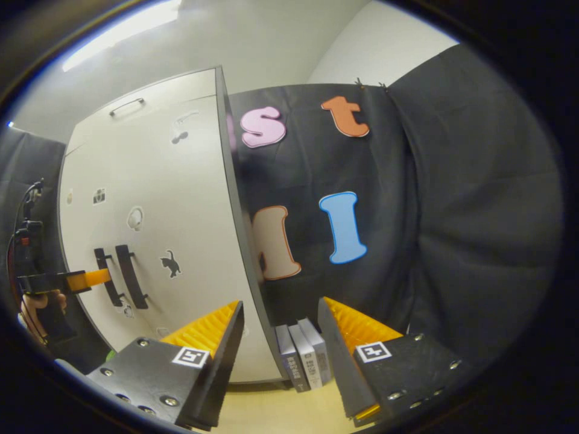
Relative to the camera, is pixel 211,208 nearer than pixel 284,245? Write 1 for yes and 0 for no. 1
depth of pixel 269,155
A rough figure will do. Estimated at 75 cm.
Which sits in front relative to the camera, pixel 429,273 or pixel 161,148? Pixel 161,148 is nearer.
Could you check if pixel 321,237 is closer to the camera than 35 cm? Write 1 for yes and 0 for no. 0
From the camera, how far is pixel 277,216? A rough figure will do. Approximately 73 cm.
